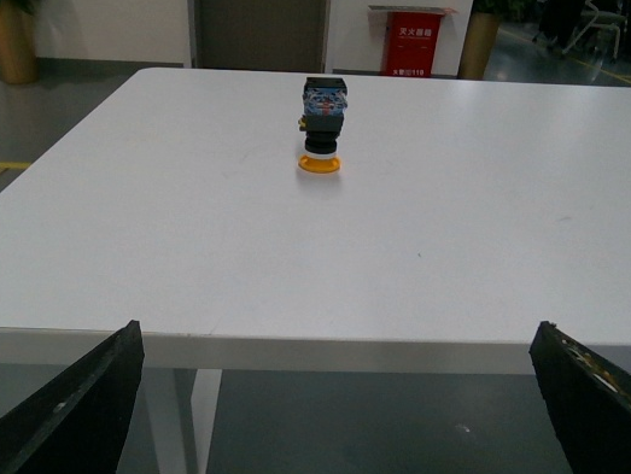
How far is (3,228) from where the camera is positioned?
1.103 ft

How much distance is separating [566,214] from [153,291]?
33.3 cm

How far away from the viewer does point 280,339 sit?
0.26 metres

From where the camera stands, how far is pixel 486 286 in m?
0.31

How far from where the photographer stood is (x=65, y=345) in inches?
10.02

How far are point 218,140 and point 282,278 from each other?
10.10 inches

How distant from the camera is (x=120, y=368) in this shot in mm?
86

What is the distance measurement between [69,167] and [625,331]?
44.9 cm

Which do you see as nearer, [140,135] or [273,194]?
[273,194]

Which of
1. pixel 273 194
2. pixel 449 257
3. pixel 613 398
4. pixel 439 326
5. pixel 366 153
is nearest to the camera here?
pixel 613 398

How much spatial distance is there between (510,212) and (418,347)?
19.3 cm

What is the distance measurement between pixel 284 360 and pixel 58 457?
199 millimetres

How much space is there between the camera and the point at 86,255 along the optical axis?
0.31m

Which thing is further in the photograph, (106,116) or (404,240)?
(106,116)

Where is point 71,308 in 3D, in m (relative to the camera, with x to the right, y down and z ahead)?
(-0.139, 0.041, 0.267)

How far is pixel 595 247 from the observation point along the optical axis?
0.36 metres

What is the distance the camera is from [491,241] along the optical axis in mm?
361

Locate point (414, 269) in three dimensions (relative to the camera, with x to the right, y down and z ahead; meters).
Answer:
(0.065, 0.022, 0.321)

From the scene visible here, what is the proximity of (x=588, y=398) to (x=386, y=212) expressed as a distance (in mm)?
308

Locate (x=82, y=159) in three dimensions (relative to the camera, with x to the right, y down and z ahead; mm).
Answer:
(-224, -74, 451)

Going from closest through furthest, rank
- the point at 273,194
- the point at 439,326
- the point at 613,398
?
the point at 613,398 < the point at 439,326 < the point at 273,194

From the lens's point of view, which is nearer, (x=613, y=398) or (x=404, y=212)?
(x=613, y=398)

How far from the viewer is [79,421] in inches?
2.87
